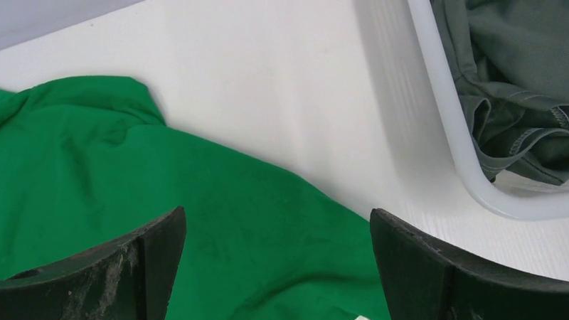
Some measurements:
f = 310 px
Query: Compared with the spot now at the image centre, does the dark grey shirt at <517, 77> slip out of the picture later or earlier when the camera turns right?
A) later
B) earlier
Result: A
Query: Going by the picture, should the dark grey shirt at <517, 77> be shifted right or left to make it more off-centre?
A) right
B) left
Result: A
